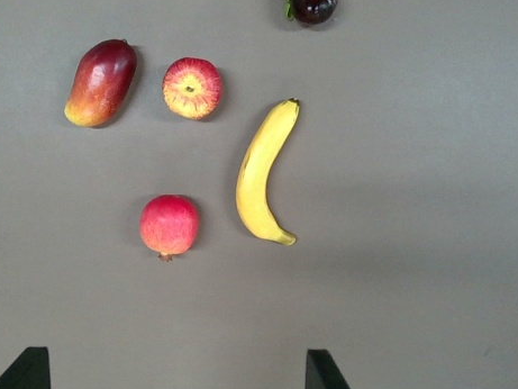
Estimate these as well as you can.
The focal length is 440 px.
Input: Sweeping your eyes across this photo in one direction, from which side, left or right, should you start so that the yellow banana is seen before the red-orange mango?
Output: right
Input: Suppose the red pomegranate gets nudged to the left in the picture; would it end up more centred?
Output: no
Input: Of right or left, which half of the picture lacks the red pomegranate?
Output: right
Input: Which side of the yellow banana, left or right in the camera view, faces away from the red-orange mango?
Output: right
